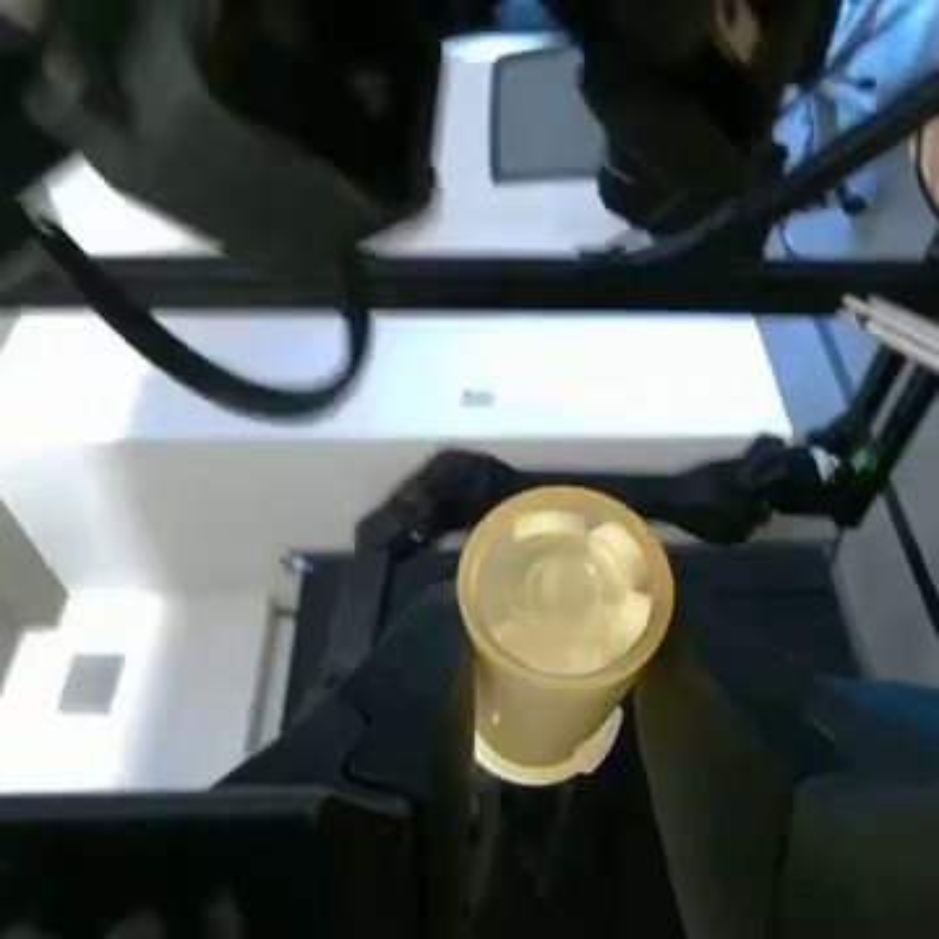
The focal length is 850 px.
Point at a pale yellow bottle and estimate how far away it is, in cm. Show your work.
Position in the image: (556, 635)
Endpoints: (471, 644), (671, 621)
Apparent span = √((671 - 471)² + (644 - 621)²) = 201 px
Actual span ≈ 2.1 cm
Depth = focal length · actual span / apparent span = 850 · 2.1 / 201 = 8.9 cm
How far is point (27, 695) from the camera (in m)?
3.073
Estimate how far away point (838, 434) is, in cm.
77.1
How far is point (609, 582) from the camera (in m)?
0.090
